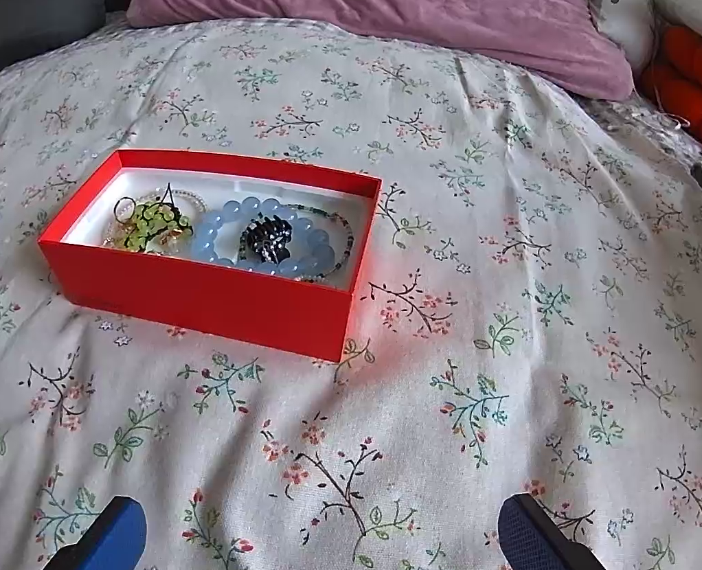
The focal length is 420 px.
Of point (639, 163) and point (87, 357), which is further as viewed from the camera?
point (639, 163)

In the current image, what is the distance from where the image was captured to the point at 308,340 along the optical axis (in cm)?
21.2

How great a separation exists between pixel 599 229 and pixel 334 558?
0.336 m

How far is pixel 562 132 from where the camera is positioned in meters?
0.381

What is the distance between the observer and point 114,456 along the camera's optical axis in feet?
0.564

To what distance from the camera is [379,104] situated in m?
0.384

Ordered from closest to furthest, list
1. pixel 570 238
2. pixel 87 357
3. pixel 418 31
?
pixel 87 357
pixel 570 238
pixel 418 31

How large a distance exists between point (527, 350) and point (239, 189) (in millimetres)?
200

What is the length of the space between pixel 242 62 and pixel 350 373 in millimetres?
359

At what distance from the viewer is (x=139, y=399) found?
192 mm

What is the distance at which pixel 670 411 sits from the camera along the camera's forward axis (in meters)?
0.215

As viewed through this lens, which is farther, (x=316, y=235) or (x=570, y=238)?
(x=570, y=238)

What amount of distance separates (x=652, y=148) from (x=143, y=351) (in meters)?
0.603

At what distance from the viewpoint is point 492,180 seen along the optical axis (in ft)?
1.125

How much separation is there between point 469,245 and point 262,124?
0.681ft

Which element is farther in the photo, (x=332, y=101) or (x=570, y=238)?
(x=332, y=101)

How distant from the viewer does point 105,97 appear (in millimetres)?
373

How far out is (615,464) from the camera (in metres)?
0.188

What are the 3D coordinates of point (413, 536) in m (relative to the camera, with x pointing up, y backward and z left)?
(-0.110, -0.163, -0.030)

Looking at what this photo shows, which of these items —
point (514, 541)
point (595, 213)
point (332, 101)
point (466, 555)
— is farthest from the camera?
point (332, 101)

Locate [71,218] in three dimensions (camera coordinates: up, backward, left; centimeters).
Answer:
(5.0, -21.5, 16.5)

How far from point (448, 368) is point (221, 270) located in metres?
0.127

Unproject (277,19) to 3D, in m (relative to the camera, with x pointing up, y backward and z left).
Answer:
(0.385, -0.511, 0.093)
